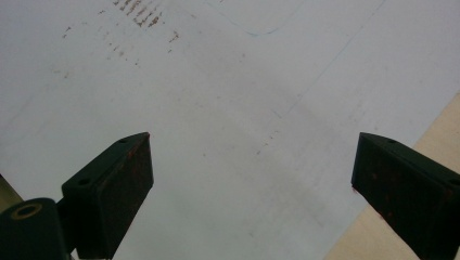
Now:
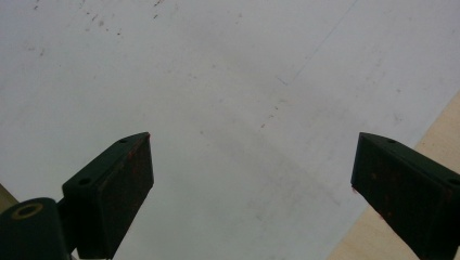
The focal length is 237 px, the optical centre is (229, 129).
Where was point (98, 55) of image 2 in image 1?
[116, 81]
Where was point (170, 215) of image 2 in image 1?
[172, 228]
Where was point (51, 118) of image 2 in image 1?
[69, 134]
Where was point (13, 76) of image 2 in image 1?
[38, 94]
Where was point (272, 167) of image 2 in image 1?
[265, 189]
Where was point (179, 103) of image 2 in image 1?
[186, 128]
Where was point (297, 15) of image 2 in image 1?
[292, 59]
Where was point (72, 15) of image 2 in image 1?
[96, 45]
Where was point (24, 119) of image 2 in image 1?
[44, 134]
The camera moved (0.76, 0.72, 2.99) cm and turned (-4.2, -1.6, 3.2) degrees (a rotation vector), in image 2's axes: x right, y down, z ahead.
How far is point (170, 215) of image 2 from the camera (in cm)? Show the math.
Match in image 1: (172, 228)
Lens distortion: small
With the camera's turn undone = (172, 228) rotated by (4.2, 1.6, -3.2) degrees = (185, 210)
Disparity in x = 185 − 170 = 15 px
Pixels from centre = 185 − 229 = -44 px
Depth = (focal length × move right − pixels from centre × move ahead) / disparity = (237 × 0.76 − (-44) × 2.99) / 15 = (180.12 − (-131.56)) / 15 = 311.68 / 15 = 20.8 cm
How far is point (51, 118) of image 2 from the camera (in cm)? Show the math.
Match in image 1: (69, 134)
Lens distortion: small
With the camera's turn undone = (69, 134) rotated by (4.2, 1.6, -3.2) degrees = (79, 125)
Disparity in x = 79 − 51 = 28 px
Pixels from centre = 79 − 229 = -150 px
Depth = (focal length × move right − pixels from centre × move ahead) / disparity = (237 × 0.76 − (-150) × 2.99) / 28 = (180.12 − (-448.5)) / 28 = 628.62 / 28 = 22.5 cm
